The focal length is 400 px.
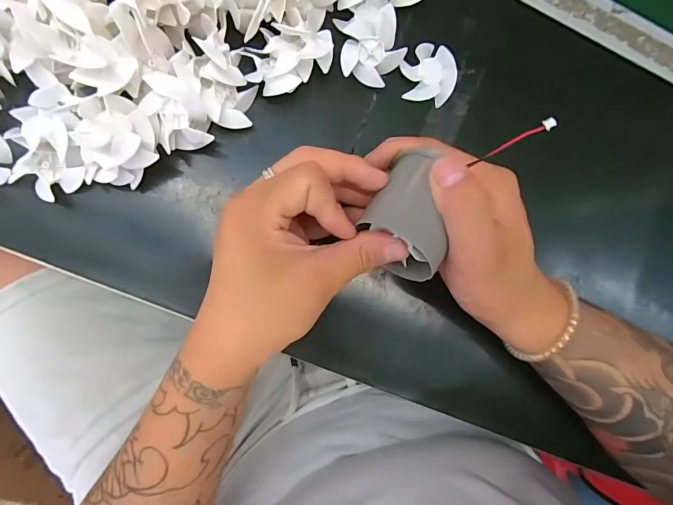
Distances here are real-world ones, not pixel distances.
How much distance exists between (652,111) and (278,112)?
29.0 cm

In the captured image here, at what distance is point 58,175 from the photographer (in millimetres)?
253

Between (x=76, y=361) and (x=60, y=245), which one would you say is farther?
(x=76, y=361)

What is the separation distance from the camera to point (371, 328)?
0.951 feet

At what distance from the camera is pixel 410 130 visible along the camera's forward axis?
29.0cm

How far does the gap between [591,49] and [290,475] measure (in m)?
0.406

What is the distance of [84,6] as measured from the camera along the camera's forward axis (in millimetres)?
215

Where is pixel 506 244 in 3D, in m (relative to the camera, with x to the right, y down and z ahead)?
(0.086, -0.004, 0.206)

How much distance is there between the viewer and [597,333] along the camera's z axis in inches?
9.65

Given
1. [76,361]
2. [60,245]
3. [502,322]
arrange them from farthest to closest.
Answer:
[76,361] → [60,245] → [502,322]

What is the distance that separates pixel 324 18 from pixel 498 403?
30.1 cm

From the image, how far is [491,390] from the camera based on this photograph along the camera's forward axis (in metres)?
0.305

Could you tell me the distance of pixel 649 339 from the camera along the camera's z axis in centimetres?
25.7

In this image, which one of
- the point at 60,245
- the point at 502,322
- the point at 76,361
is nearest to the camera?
the point at 502,322

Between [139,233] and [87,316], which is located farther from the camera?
[87,316]

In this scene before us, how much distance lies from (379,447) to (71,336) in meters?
0.293

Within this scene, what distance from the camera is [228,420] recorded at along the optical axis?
0.809 ft

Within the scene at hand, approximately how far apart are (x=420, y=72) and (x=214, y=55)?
5.38 inches

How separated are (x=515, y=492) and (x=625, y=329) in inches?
5.12

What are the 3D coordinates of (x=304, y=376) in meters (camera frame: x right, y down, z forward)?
(-0.034, 0.128, 0.416)

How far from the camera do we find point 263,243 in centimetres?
20.1

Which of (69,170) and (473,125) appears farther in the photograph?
(473,125)

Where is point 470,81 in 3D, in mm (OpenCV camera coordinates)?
(97, -124, 293)
